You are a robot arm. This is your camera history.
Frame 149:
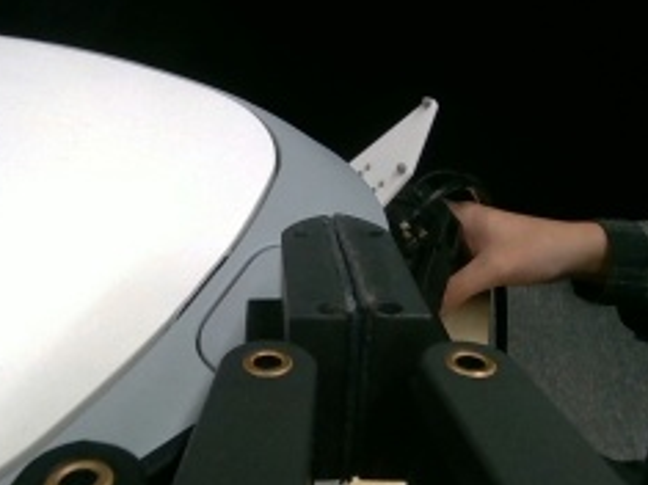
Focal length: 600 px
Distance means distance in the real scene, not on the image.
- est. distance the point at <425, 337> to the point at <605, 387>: 1.49 m.
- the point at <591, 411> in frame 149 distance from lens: 1.34 m.
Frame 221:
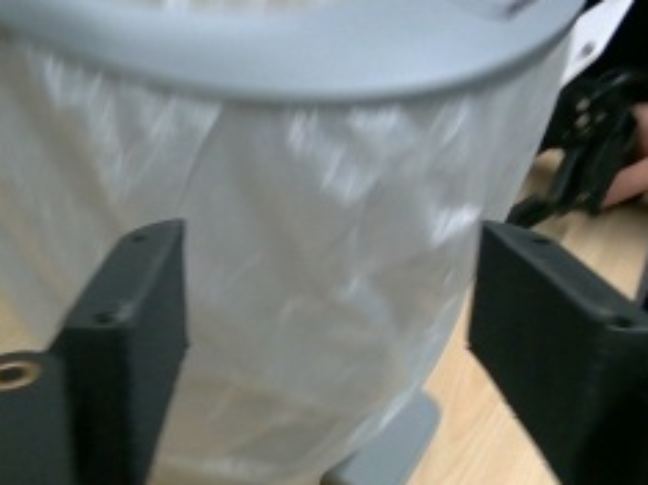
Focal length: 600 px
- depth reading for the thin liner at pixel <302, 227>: 0.14 m.
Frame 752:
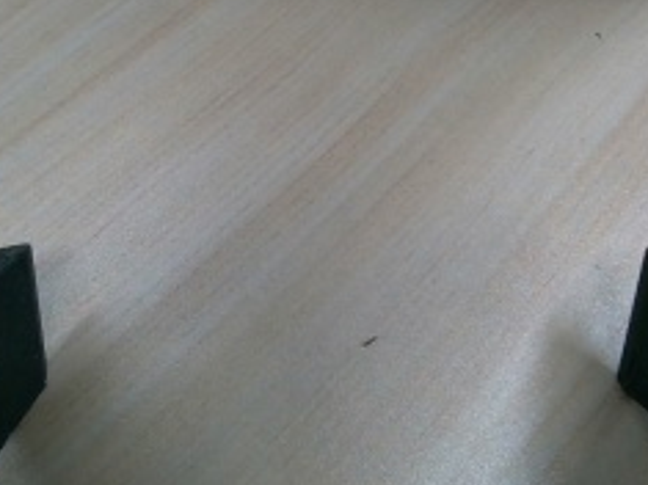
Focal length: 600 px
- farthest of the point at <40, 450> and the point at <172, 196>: The point at <172, 196>.
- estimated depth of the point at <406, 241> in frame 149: 0.43 m.
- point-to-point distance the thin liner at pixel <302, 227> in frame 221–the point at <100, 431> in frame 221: 0.08 m.
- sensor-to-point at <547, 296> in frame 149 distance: 1.62 m.
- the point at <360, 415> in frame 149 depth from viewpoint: 0.09 m.
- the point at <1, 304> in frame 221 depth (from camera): 0.36 m.
